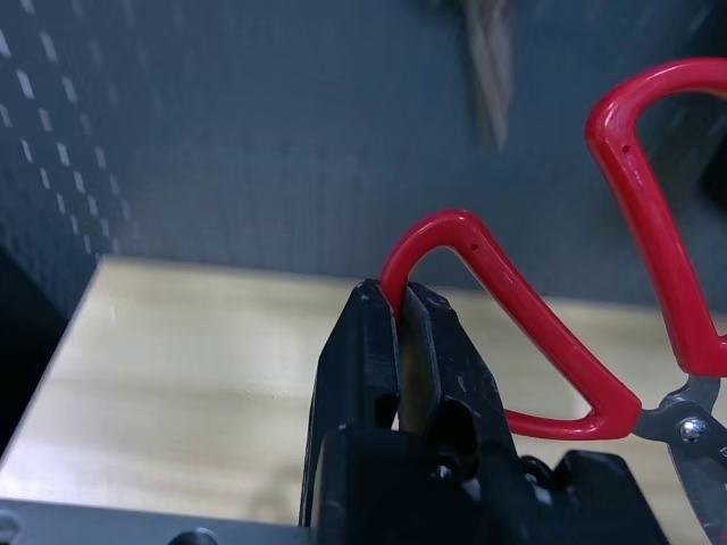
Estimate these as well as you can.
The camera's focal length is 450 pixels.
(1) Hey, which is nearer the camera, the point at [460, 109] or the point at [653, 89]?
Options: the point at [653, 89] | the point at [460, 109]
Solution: the point at [653, 89]
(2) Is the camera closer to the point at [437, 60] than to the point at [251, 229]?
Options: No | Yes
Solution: Yes
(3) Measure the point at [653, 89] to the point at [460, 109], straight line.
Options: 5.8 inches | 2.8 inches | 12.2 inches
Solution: 5.8 inches
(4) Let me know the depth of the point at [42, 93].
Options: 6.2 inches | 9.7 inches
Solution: 9.7 inches
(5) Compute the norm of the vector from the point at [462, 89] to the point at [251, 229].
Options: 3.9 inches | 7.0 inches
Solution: 7.0 inches
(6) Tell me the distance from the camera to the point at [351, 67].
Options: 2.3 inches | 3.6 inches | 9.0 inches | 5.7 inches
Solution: 9.0 inches
